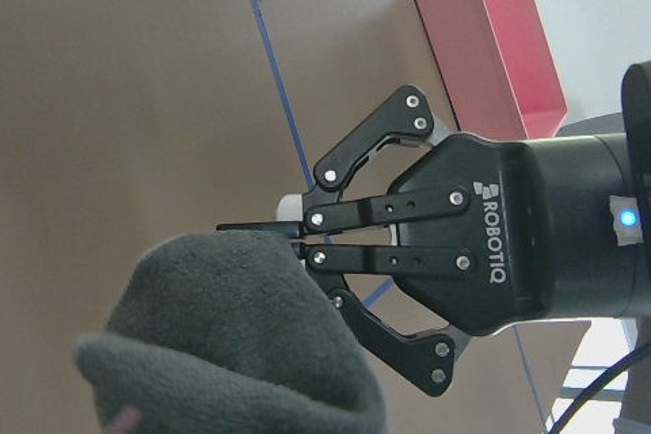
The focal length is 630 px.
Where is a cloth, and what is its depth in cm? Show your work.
Location: (238, 362)
Opposite edges: (76, 347), (360, 347)
Apparent span = 360 - 76 = 284 px
True span ≈ 8.2 cm
Depth = focal length × true span / apparent span = 630 × 8.2 / 284 = 18.2 cm
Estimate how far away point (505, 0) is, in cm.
110.8
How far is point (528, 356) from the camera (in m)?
1.04
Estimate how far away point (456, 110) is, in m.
0.98
